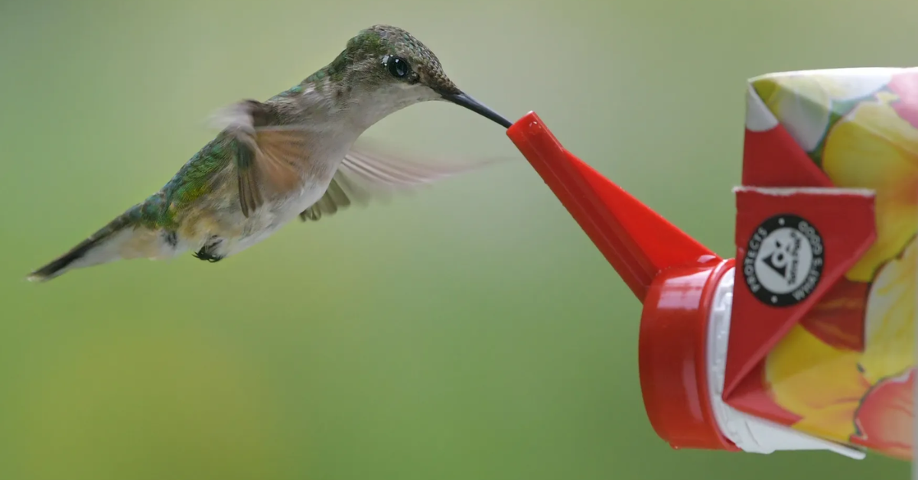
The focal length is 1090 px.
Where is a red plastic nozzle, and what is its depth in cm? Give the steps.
Position in the image: (652, 283)
Edge pixels: (532, 112), (730, 448)
Apparent size = sqrt((730 - 532)**2 + (448 - 112)**2) = 390 px
True size ~ 5.7 cm
Depth = focal length * true size / apparent size = 1090 * 5.7 / 390 = 15.9 cm
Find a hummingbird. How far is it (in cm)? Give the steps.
Position in the image: (284, 157)
Edge pixels: (31, 278), (442, 72)
Apparent size = sqrt((442 - 31)**2 + (278 - 72)**2) = 460 px
True size ~ 8.2 cm
Depth = focal length * true size / apparent size = 1090 * 8.2 / 460 = 19.4 cm
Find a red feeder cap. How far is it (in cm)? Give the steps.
Position in the image: (682, 355)
Edge pixels: (680, 446), (682, 266)
Apparent size = sqrt((682 - 680)**2 + (446 - 266)**2) = 180 px
True size ~ 2.5 cm
Depth = focal length * true size / apparent size = 1090 * 2.5 / 180 = 15.1 cm
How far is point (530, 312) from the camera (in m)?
0.267
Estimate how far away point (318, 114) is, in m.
0.194
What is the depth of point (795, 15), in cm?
25.1
